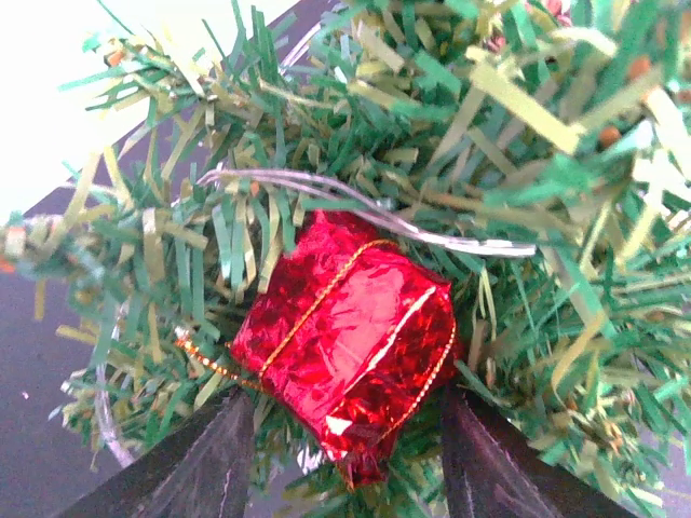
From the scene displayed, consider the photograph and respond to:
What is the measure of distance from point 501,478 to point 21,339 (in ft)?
1.450

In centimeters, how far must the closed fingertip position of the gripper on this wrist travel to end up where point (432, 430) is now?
2.2

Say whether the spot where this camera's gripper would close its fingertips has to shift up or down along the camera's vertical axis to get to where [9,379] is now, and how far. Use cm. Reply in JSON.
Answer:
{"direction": "down", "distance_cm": 6.7}

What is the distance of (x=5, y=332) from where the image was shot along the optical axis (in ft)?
1.237

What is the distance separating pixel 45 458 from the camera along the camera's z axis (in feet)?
1.056

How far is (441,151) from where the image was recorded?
85 mm

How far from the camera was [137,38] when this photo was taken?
0.088m

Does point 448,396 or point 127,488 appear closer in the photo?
point 127,488

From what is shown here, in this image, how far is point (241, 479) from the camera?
0.281 feet

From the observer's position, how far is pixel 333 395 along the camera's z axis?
0.078 metres

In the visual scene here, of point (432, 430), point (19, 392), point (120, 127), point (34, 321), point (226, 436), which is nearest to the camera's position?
point (226, 436)

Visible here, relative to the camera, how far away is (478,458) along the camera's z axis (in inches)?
2.69

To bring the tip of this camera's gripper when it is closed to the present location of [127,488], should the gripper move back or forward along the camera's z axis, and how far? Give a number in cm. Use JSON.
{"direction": "back", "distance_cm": 4.2}

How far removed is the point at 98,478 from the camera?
309 mm

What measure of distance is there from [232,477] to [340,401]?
26 millimetres

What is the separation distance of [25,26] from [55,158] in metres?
0.123

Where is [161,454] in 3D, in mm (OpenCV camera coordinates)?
(-27, 28, 62)

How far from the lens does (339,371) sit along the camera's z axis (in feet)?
0.255

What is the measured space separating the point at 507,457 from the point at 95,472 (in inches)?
13.59

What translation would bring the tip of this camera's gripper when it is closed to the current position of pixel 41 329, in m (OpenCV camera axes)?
(-0.272, 0.027, 0.277)

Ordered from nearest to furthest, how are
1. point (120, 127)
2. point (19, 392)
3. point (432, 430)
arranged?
point (432, 430) → point (19, 392) → point (120, 127)

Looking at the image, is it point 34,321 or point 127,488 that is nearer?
point 127,488

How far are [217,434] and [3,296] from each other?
1.450ft

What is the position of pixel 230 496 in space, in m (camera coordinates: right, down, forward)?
(-0.022, 0.045, 0.080)

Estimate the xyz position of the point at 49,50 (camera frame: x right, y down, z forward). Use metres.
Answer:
(-0.264, -0.188, 0.372)

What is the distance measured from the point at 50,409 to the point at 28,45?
307 millimetres

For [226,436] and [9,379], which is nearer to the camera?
[226,436]
